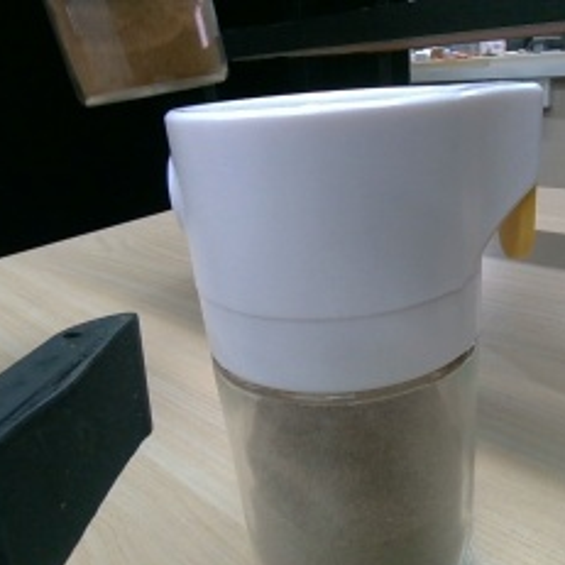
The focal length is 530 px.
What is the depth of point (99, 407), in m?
0.080
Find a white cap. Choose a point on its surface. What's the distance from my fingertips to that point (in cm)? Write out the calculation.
Where the fingertips would meet: at (396, 324), depth ≈ 11.2 cm
White cap: at (346, 189), depth ≈ 9.5 cm
Forward = object depth − fingertip depth = 9.5 − 11.2 = -1.7 cm
Right of the fingertips ≈ -1.0 cm
Down from the fingertips ≈ -2.5 cm
Distance = √(forward² + right² + down²) = √((-1.7)² + (-1.0)² + (-2.5)²) = 3.2 cm
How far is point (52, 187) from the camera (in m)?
1.167
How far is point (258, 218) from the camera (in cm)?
10.0
